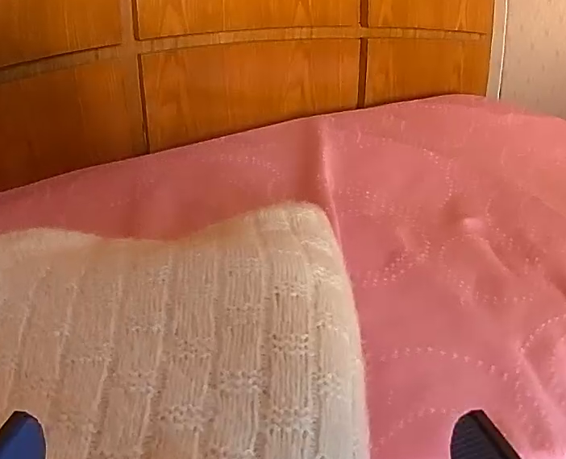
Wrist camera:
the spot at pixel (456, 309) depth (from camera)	13.4 inches
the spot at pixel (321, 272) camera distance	9.5 inches
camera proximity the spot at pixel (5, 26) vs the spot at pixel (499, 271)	the spot at pixel (499, 271)
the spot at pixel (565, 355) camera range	11.9 inches
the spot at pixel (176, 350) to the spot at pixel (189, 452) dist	2.0 inches
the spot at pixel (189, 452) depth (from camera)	6.4 inches
